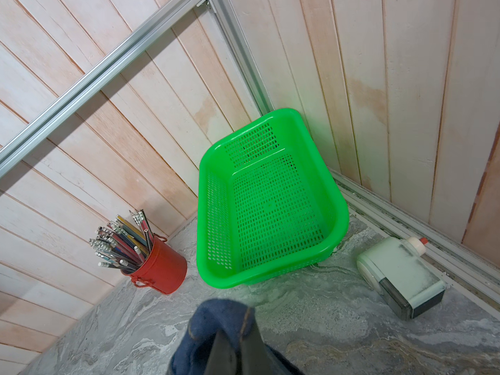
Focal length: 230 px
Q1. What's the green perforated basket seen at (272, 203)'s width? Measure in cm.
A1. Close to 26.7 cm.

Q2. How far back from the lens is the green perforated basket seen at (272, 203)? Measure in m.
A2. Estimated at 0.543 m.

